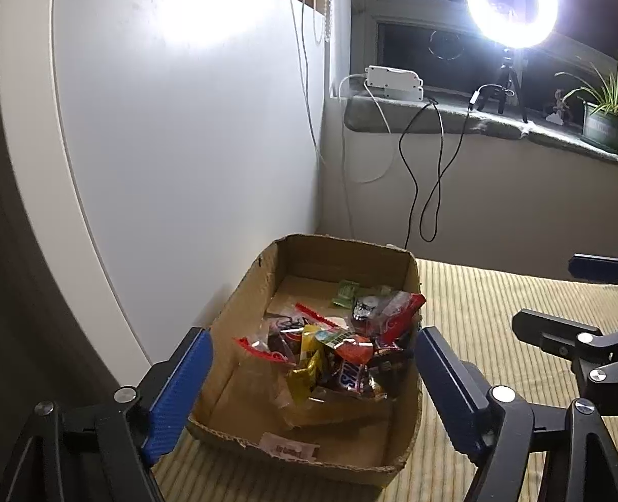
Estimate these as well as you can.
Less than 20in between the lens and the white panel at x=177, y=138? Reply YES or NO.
YES
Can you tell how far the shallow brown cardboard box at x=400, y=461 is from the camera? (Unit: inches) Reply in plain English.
Relative to the camera, the shallow brown cardboard box at x=400, y=461 sits at a depth of 6.0in.
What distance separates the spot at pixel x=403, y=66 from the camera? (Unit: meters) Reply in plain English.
The spot at pixel x=403, y=66 has a depth from the camera of 1.233m.
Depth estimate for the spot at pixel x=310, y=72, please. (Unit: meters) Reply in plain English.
The camera sees the spot at pixel x=310, y=72 at a depth of 0.525m.
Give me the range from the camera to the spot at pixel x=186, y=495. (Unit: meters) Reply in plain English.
The estimated depth of the spot at pixel x=186, y=495 from the camera is 0.174m.
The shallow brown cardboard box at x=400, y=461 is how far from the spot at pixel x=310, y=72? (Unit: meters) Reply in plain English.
The estimated distance from the shallow brown cardboard box at x=400, y=461 to the spot at pixel x=310, y=72 is 0.600m.
